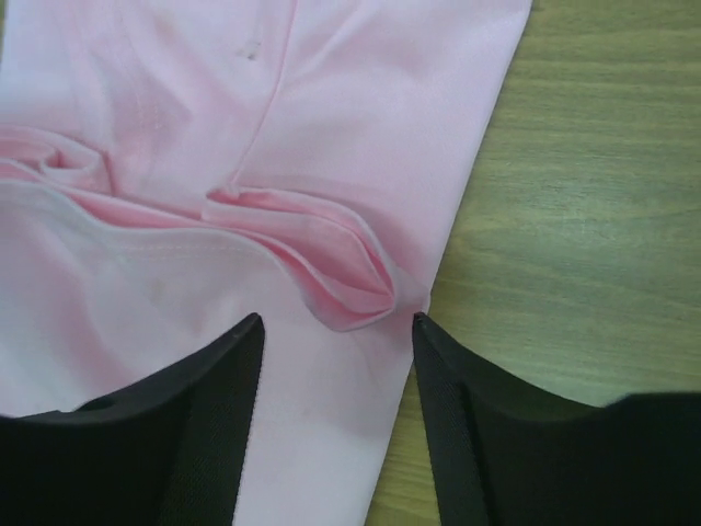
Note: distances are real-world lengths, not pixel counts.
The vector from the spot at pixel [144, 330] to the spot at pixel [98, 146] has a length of 9.4 cm.
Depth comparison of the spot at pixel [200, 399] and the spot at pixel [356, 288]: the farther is the spot at pixel [356, 288].
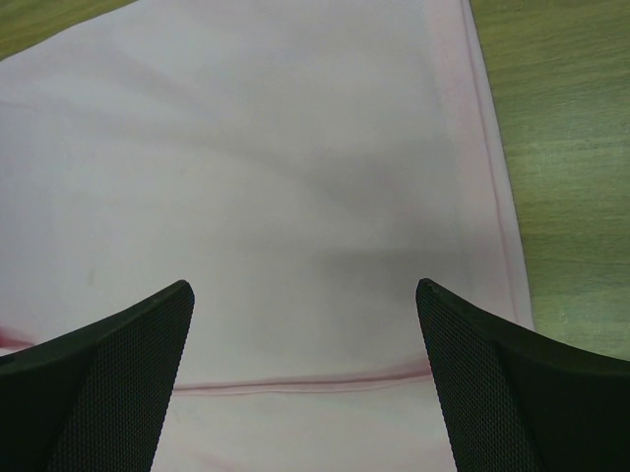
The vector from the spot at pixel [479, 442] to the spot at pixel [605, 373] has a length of 4.7 cm.
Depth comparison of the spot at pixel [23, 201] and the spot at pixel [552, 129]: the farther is the spot at pixel [23, 201].
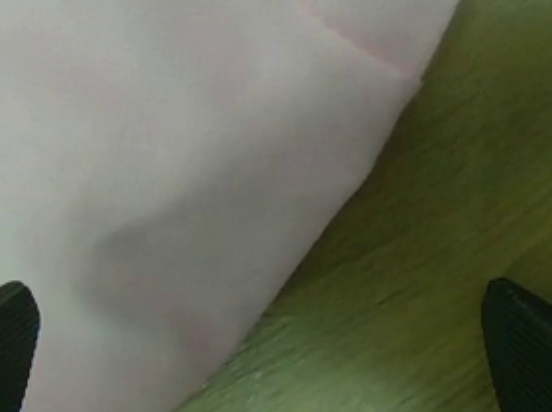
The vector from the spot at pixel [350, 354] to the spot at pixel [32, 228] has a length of 7.5 cm.
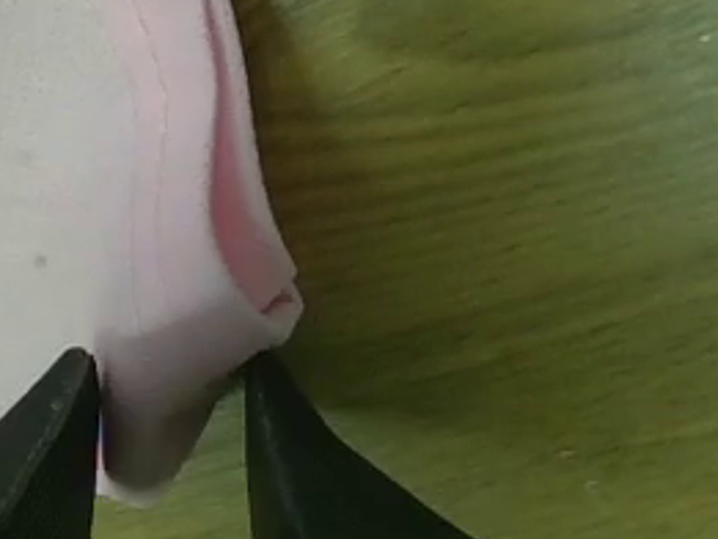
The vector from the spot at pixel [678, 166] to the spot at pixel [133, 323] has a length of 7.1 cm.
